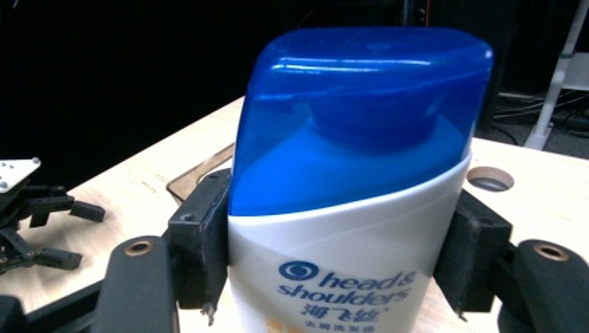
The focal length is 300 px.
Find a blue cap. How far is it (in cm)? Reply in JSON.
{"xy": [364, 95], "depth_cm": 5.3}
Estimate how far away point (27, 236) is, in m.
0.435
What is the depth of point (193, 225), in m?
0.067
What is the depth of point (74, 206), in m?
0.407
